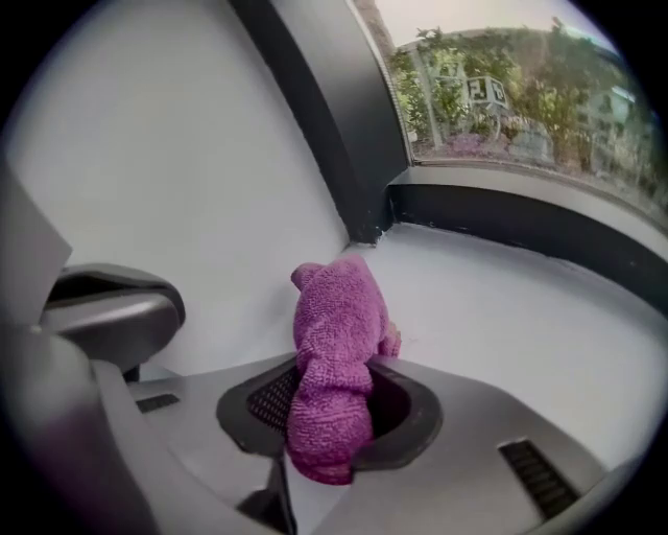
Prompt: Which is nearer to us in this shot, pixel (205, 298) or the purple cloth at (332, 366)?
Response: The purple cloth at (332, 366)

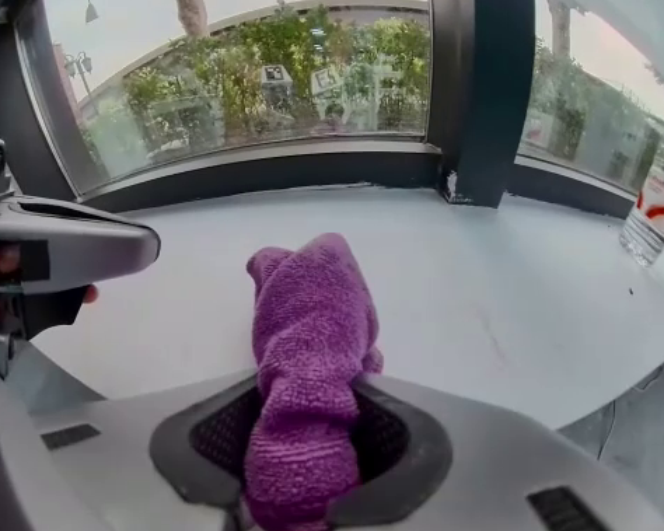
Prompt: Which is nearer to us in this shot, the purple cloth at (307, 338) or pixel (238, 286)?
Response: The purple cloth at (307, 338)

